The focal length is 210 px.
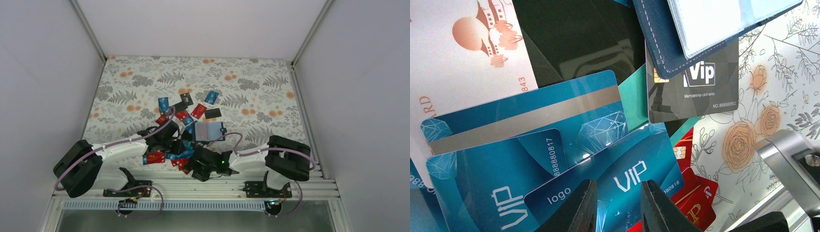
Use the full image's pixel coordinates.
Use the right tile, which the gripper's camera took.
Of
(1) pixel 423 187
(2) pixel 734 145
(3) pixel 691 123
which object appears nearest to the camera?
(1) pixel 423 187

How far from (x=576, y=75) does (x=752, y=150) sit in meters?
0.15

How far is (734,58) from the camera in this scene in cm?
15.1

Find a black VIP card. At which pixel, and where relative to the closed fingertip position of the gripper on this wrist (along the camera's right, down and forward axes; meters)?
(695,87), offset (0.050, -0.053, 0.040)

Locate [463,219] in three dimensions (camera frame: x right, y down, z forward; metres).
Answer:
(-0.067, 0.046, 0.091)

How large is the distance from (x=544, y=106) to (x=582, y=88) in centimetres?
2.1

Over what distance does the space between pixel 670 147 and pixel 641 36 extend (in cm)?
6.9

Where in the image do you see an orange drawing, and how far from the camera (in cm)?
(468,33), 8.4 cm

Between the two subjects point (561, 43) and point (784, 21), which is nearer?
point (561, 43)

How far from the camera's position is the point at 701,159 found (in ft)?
0.49

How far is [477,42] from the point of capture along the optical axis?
0.09m

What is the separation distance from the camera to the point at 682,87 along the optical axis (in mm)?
129

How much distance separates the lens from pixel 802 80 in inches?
7.51

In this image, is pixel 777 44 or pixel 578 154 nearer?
pixel 578 154

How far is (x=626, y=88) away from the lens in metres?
0.12

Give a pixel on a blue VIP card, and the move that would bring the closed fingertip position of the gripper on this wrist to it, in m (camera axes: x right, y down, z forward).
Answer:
[627,175], offset (0.005, 0.000, 0.026)

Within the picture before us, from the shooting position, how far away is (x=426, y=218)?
86 millimetres

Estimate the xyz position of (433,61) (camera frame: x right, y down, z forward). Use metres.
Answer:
(-0.071, -0.021, 0.081)

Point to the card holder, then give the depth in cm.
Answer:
(664, 43), 11.2 cm

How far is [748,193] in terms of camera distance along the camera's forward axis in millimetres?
174

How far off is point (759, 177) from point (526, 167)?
186 mm
